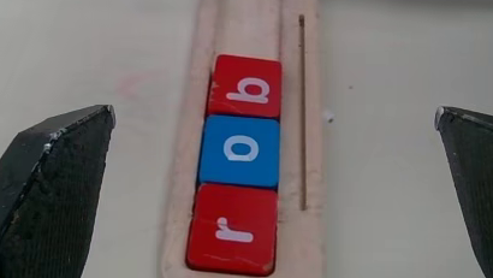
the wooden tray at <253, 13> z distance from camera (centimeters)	24
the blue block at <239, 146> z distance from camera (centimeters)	19
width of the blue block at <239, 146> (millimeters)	31
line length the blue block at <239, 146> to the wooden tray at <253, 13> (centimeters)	8
